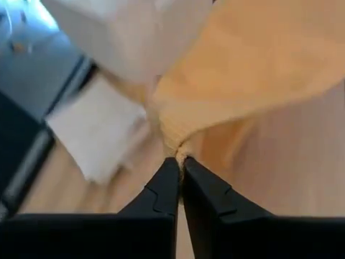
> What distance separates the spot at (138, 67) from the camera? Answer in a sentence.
The depth at the spot at (138, 67) is 48cm.
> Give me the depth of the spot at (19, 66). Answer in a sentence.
From where the picture was taken, the spot at (19, 66) is about 233cm away.
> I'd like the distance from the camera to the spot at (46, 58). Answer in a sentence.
In this image, the depth of the spot at (46, 58) is roughly 229cm.
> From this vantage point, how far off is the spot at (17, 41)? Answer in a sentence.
The z-distance from the camera to the spot at (17, 41) is 263cm.
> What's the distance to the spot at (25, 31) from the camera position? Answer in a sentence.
The picture puts the spot at (25, 31) at a depth of 271cm.
